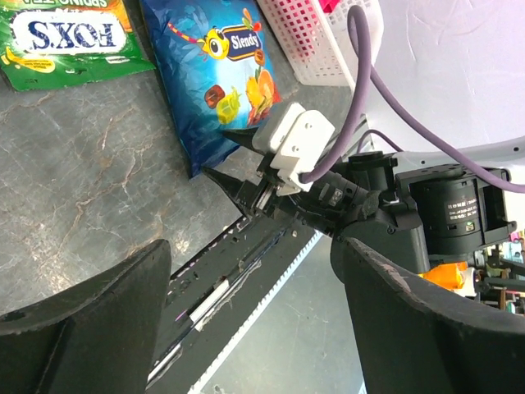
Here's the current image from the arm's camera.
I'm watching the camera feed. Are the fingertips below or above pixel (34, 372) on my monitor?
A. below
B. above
B
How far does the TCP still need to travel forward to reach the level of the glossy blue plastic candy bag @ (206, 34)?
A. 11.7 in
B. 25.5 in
A
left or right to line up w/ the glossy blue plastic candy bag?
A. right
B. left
B
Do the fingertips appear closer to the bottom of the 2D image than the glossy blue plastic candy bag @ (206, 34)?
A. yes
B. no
A
